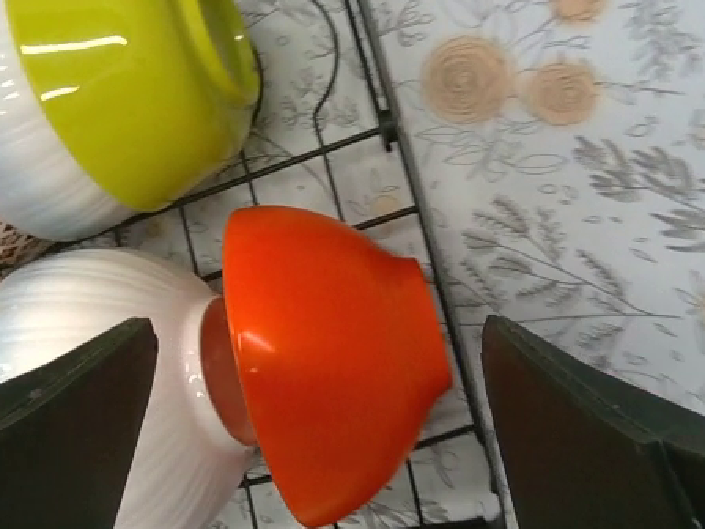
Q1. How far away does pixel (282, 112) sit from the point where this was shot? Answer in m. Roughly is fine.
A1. 0.29

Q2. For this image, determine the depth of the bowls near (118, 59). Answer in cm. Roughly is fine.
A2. 19

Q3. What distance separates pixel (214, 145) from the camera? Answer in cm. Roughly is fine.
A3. 22

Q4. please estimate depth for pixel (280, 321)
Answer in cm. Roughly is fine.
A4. 17

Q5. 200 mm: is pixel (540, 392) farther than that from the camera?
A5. No.

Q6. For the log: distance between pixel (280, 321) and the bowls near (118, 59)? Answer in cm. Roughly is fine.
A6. 10

